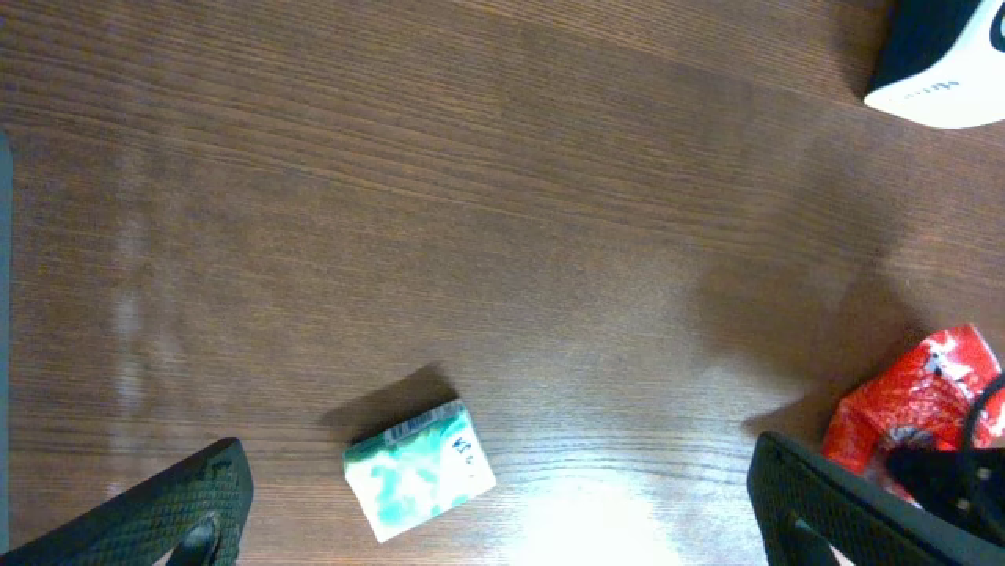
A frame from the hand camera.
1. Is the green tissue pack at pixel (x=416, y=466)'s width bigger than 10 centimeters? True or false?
false
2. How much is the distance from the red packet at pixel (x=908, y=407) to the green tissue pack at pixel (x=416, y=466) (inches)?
13.3 inches
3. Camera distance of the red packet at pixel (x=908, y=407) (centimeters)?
35.1 centimeters
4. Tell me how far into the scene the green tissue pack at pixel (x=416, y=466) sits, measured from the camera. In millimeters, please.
282 millimeters
